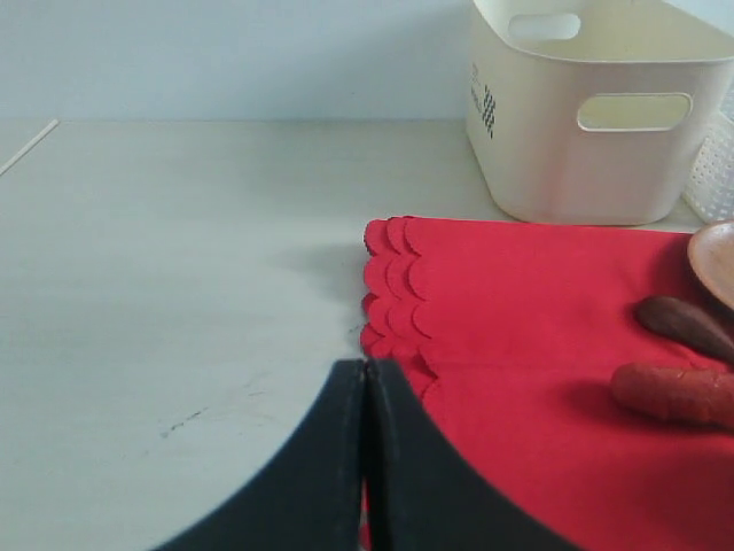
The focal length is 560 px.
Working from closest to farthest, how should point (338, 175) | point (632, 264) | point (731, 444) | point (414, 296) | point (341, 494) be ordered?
point (341, 494) → point (731, 444) → point (414, 296) → point (632, 264) → point (338, 175)

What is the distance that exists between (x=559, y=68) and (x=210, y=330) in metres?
0.299

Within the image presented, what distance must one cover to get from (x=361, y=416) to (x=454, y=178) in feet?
1.563

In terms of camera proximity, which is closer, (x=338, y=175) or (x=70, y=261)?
(x=70, y=261)

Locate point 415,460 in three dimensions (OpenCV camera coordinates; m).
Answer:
(0.007, 0.029, 0.078)

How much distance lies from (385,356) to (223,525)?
0.295 meters

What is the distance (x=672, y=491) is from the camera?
279mm

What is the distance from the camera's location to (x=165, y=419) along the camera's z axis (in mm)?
323

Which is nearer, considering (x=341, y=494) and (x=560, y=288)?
(x=341, y=494)

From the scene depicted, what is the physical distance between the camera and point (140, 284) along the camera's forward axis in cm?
42.1

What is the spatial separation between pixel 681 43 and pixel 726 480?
0.372m

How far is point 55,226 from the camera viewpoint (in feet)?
1.590

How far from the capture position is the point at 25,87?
0.647 meters

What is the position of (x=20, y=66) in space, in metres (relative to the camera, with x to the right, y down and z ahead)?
(-0.383, -0.204, 0.633)

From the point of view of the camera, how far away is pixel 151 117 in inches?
26.30

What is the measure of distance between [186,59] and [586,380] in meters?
0.524

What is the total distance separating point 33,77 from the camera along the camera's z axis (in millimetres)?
640

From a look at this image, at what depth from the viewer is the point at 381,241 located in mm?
421

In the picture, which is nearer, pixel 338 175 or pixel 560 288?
pixel 560 288

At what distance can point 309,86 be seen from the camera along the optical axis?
64.5cm

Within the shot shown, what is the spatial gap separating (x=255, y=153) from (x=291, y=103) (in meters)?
0.093

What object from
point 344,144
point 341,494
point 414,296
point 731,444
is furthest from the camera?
point 344,144

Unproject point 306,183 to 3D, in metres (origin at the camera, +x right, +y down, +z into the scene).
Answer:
(-0.057, -0.065, 0.548)
